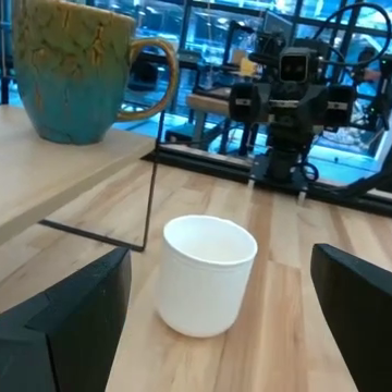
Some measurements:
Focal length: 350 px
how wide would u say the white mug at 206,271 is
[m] 0.080 m.
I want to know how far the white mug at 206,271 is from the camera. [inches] 11.4 in.
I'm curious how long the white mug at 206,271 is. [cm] 11.7 cm.
